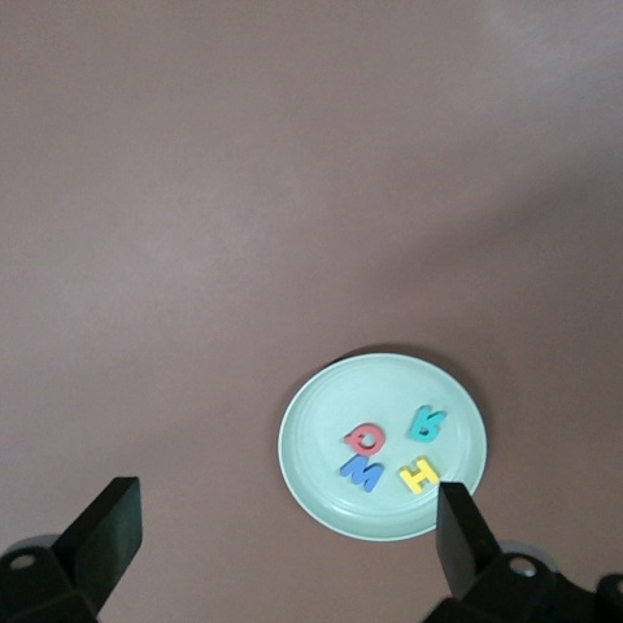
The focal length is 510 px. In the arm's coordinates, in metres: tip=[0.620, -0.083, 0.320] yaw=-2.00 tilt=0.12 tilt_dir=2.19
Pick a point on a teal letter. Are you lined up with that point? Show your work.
Teal letter: at (426, 423)
Spot straight below the gripper: (332, 315)
Gap right in the picture ≈ 0.091 m
Gap up in the picture ≈ -0.108 m
Picture right, in the arm's axes = (cos(yaw), sin(yaw)) = (cos(-2.00), sin(-2.00)) = (-0.416, -0.909)
Picture up, in the arm's axes = (-sin(yaw), cos(yaw)) = (0.909, -0.416)
Move = gap right × picture right + gap up × picture up = 0.091 × (-0.416, -0.909) + (-0.108) × (0.909, -0.416) = (-0.136, -0.038) m
New position = tip + move = (0.620, -0.083) + (-0.136, -0.038) = (0.484, -0.121) m
Distance to move = √((-0.136)² + (-0.038)²) = 0.141 m
Lined up (within 0.02 m)? 0.141 ≥ 0.02, so no
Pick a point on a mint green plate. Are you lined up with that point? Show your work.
Mint green plate: at (318, 454)
Spot straight below the gripper: (332, 315)
Gap right in the picture ≈ -0.016 m
Gap up in the picture ≈ -0.145 m
Picture right, in the arm's axes = (cos(yaw), sin(yaw)) = (cos(-2.00), sin(-2.00)) = (-0.416, -0.909)
Picture up, in the arm's axes = (-sin(yaw), cos(yaw)) = (0.909, -0.416)
Move = gap right × picture right + gap up × picture up = -0.016 × (-0.416, -0.909) + (-0.145) × (0.909, -0.416) = (-0.125, 0.075) m
New position = tip + move = (0.620, -0.083) + (-0.125, 0.075) = (0.495, -0.008) m
Distance to move = √((-0.125)² + 0.075²) = 0.146 m
Lined up (within 0.02 m)? 0.146 ≥ 0.02, so no
